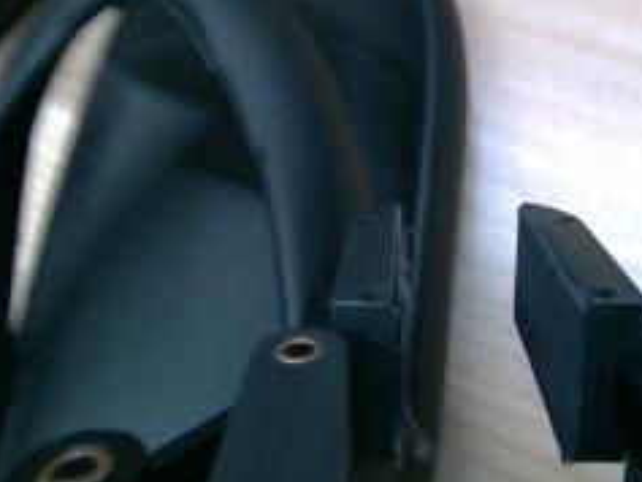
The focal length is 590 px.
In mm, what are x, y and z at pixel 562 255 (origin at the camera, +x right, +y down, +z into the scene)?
(33, 2, 78)

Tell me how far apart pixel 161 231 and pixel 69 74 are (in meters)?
0.083

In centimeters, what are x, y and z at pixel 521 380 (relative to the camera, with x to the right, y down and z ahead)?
(4.9, 3.5, 14.1)

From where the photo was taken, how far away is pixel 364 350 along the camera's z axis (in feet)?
0.241

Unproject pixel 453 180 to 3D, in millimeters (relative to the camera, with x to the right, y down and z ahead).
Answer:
(37, -17, 158)

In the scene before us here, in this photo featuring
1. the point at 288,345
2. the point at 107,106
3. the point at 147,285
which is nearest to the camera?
the point at 288,345

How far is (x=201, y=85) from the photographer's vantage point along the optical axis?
0.623 feet

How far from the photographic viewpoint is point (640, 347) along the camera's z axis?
0.218 feet

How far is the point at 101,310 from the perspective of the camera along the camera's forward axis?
0.587ft

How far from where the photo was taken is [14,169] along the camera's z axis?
0.207 m

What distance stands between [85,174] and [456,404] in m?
0.136

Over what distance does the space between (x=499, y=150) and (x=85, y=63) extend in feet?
0.498

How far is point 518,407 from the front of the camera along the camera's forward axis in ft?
0.456

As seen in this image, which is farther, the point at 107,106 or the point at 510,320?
the point at 107,106

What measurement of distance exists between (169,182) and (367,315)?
0.127 metres

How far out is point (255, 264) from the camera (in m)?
0.165

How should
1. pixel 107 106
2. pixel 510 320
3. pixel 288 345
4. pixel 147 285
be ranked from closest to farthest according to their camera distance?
pixel 288 345 → pixel 510 320 → pixel 147 285 → pixel 107 106

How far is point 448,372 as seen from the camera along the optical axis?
0.482 ft

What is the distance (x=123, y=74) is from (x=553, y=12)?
144 mm

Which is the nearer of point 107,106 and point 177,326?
point 177,326

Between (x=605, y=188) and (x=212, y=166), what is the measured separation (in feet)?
0.373

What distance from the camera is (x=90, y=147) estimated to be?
20.2 centimetres
